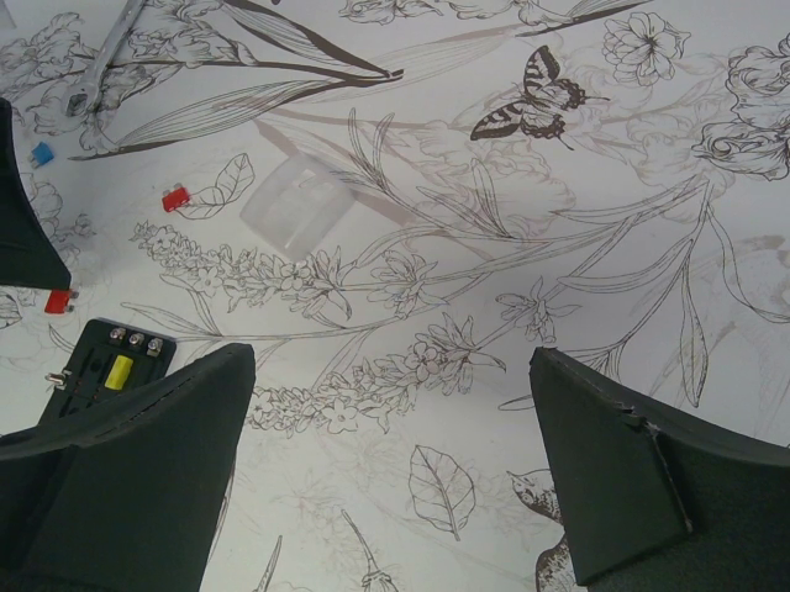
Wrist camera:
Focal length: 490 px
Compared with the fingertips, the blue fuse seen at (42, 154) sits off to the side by 28.6 cm left.
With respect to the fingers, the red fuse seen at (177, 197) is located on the left.
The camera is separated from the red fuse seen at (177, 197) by 35.2 cm.
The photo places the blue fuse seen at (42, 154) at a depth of 39.1 cm.
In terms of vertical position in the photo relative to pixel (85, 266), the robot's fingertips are further down.
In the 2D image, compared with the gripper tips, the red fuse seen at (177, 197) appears higher.
